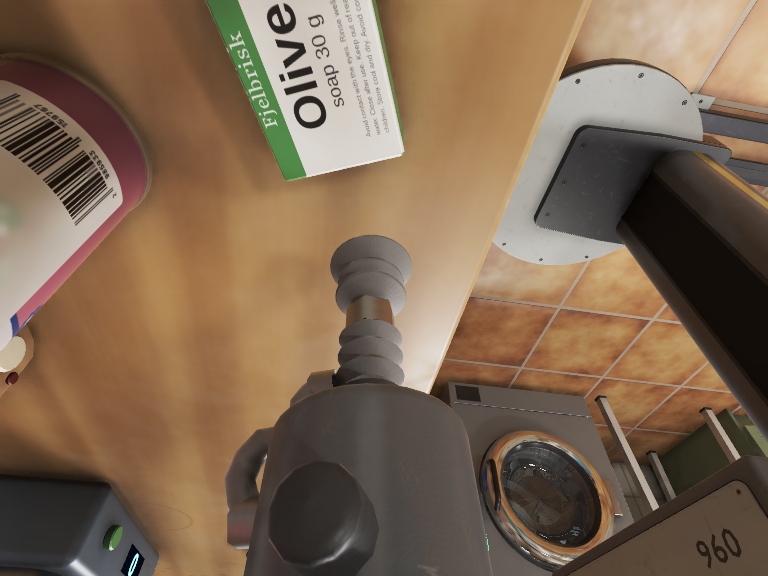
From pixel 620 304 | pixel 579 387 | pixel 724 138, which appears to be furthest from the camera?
pixel 579 387

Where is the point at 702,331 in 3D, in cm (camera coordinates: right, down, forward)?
(49.8, 6.8, 63.5)

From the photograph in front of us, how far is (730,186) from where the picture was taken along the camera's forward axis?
656 mm

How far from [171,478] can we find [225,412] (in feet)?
0.399

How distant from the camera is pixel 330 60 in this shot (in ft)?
0.353

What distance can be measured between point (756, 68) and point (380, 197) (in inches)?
47.77

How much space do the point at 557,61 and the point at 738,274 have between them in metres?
0.658

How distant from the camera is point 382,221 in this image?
0.162 meters

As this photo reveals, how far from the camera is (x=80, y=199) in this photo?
0.113 metres

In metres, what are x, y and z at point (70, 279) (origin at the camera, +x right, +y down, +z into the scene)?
(-0.143, -0.004, 0.185)

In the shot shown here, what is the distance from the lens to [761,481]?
25.3 centimetres

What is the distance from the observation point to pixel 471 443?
4.892 feet

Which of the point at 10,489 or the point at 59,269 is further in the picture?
the point at 10,489

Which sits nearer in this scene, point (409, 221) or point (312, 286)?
point (409, 221)

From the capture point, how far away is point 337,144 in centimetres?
12.3

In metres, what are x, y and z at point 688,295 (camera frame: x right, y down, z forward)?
(0.502, 0.012, 0.669)

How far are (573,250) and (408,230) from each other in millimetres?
891

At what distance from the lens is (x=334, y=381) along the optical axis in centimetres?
10.0

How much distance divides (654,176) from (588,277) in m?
0.586

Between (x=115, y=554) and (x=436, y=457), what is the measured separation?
42.2cm

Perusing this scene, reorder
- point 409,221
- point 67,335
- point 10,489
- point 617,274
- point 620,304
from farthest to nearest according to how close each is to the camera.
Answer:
1. point 620,304
2. point 617,274
3. point 10,489
4. point 67,335
5. point 409,221

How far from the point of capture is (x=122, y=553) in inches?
14.23

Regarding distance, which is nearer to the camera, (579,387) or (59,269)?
(59,269)
